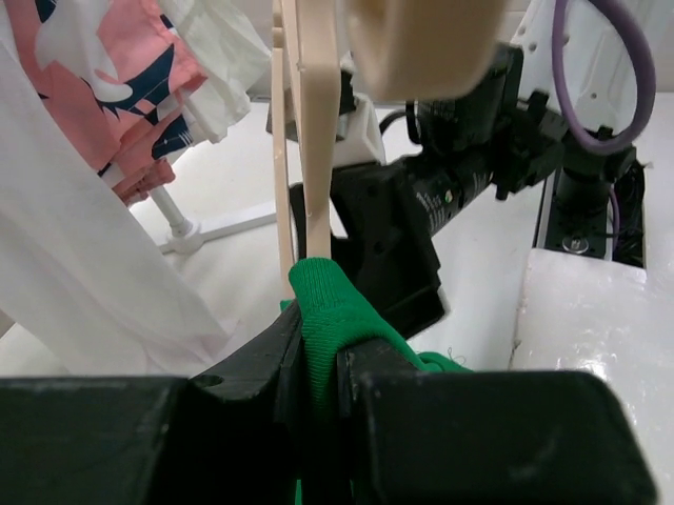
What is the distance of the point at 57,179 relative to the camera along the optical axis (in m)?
0.326

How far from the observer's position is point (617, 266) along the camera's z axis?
1.652 feet

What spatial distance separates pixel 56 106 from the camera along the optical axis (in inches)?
12.52

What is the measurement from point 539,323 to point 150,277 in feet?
1.412

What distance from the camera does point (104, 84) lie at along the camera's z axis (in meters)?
0.302

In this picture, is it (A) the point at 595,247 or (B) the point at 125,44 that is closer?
(B) the point at 125,44

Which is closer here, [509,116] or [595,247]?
[509,116]

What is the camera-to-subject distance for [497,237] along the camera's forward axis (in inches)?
22.46

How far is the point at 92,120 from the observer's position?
1.070 ft

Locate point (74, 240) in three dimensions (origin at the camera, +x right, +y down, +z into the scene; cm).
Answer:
(-23.7, -1.6, 36.4)

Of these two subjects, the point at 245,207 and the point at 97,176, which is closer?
the point at 97,176

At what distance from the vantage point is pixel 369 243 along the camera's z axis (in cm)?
23.5

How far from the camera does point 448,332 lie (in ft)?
1.613

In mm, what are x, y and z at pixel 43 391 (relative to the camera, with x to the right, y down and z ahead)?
(-24, 11, 33)

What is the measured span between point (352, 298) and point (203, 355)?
458 mm

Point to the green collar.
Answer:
(322,309)

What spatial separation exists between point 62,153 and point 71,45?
7.9cm

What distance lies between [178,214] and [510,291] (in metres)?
0.493
